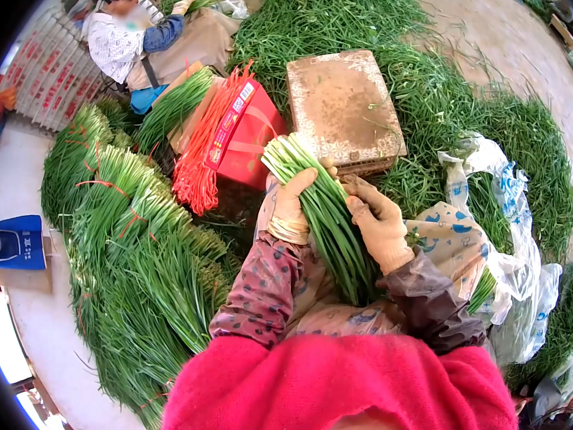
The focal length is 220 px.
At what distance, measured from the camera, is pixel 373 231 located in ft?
0.925

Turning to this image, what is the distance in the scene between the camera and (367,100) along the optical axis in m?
0.605

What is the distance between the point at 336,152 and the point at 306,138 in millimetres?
101

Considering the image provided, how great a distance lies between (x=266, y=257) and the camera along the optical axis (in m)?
0.327

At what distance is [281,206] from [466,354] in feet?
1.149

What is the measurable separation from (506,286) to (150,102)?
68.16 inches

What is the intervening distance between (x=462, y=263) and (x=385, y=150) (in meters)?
0.389

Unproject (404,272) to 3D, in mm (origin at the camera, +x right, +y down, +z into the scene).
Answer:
(161, 79, 267)

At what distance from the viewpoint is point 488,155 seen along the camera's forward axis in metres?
0.538

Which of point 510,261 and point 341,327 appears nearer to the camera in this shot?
point 341,327

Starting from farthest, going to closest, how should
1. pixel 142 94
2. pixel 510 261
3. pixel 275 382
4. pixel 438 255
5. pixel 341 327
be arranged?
pixel 142 94, pixel 510 261, pixel 438 255, pixel 341 327, pixel 275 382

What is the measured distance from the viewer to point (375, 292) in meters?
0.345

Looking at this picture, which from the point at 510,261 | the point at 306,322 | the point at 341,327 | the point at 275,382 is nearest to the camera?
the point at 275,382

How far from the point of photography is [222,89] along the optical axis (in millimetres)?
559

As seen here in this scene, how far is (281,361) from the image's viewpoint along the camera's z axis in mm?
216

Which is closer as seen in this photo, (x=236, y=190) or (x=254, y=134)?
(x=254, y=134)

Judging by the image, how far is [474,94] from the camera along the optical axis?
694mm

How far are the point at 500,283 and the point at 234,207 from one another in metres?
1.139

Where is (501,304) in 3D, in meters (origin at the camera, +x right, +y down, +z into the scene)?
(0.716, 0.304, 0.427)

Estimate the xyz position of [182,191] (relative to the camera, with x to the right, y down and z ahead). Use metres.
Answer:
(-0.287, -0.065, 0.559)

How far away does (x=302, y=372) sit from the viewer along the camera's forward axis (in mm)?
197

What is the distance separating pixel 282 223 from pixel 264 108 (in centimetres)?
43.6

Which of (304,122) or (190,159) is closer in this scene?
(190,159)
